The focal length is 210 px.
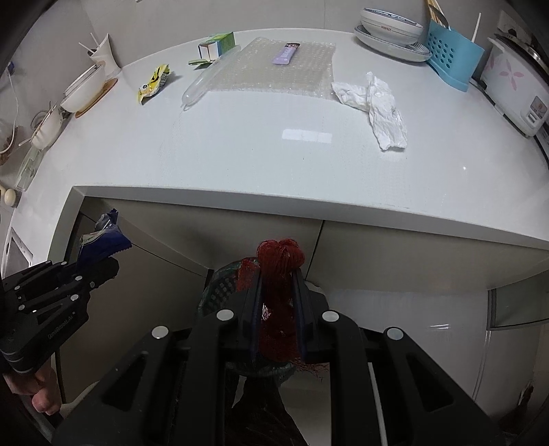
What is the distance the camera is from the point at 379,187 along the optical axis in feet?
0.575

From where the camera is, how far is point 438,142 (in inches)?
7.71

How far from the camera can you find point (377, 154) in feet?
0.623

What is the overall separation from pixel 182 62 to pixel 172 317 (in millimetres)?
779

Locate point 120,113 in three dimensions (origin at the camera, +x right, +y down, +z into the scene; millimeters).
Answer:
(-310, -216, 284)

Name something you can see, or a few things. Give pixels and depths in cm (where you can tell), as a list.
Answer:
- green-and-white carton [215,46]: 28.1 cm
- crumpled tissue [377,102]: 18.7 cm
- red net bag [280,274]
- rice cooker [515,89]
- yellow wrapper [154,82]: 27.4 cm
- clear plastic tube [205,82]

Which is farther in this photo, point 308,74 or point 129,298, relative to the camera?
point 129,298

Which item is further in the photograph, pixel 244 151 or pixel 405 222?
pixel 244 151

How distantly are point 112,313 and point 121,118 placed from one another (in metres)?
0.433

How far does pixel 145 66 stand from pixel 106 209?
44.1cm

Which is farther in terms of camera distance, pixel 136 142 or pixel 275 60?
pixel 275 60

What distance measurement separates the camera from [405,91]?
24.1cm

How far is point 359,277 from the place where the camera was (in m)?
0.535

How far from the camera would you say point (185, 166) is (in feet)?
0.660

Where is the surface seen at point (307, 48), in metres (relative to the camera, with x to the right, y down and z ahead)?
(0.054, -0.333, 0.298)

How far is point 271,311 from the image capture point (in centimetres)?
11.0

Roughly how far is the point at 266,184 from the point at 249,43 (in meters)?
0.412

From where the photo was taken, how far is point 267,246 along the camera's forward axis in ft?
0.382
